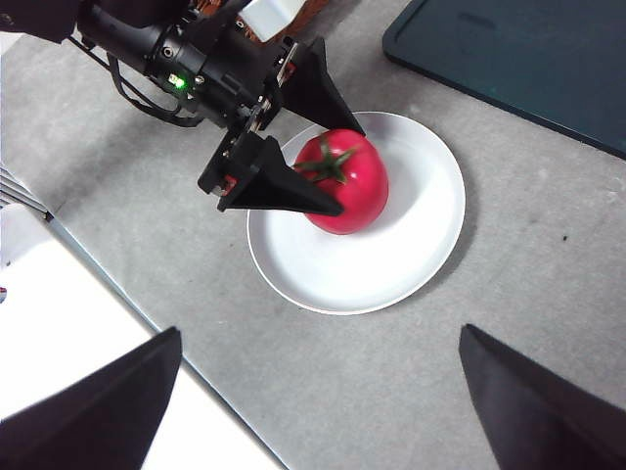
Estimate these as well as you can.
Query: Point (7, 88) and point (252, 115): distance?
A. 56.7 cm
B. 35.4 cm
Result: A
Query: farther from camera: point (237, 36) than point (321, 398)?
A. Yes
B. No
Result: B
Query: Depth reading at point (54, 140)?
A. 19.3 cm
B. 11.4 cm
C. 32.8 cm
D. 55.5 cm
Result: D
